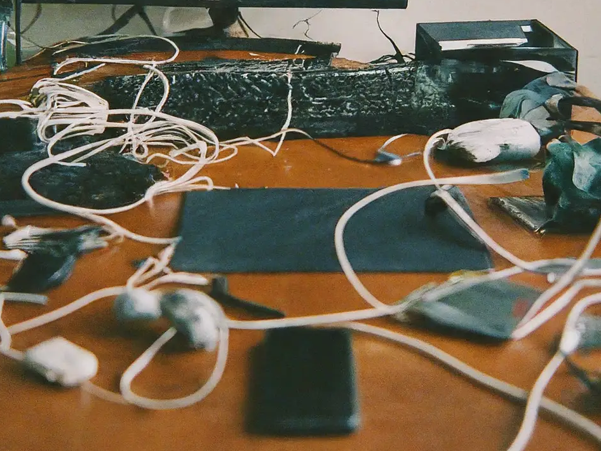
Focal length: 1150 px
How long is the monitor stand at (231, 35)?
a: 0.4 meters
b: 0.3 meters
b
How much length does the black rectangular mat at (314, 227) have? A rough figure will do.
0.3 meters
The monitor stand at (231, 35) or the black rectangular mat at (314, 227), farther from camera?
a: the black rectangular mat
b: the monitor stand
b
